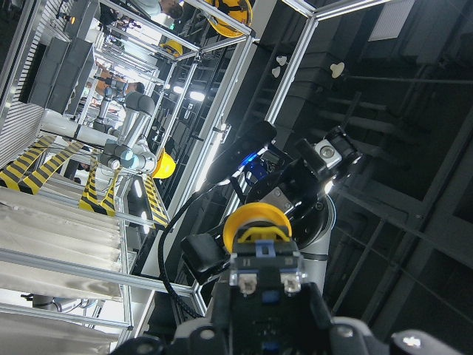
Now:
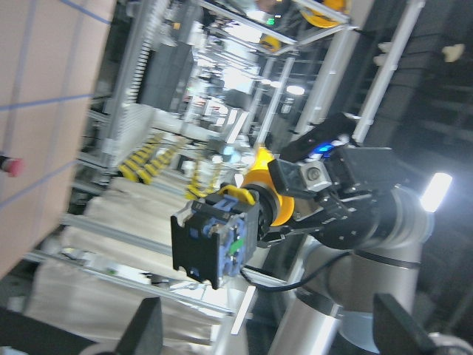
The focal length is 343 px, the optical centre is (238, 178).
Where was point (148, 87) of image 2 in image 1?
[38, 85]
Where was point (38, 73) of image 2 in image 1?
out of view
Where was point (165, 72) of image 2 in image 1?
[57, 68]
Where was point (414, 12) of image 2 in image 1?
[311, 31]
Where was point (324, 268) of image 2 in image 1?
hidden
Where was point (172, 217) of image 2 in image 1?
moved
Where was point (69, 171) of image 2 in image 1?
out of view
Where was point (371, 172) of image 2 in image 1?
moved
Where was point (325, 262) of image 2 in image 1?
hidden
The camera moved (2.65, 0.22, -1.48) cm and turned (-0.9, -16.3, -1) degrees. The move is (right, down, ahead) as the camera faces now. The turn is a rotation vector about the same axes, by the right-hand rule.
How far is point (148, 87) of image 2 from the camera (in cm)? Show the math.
Same point in image 1: (38, 85)
Lens distortion: small
Corrected for the turn = (38, 85) rotated by (0.9, 16.3, 1) degrees = (154, 87)
Shift in x = 154 - 148 = 6 px, too small to triangulate
Depth ≈ 188.4 cm
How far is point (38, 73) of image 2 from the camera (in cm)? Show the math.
Same point in image 1: out of view, so can't triangulate
Depth ≈ 76.7 cm
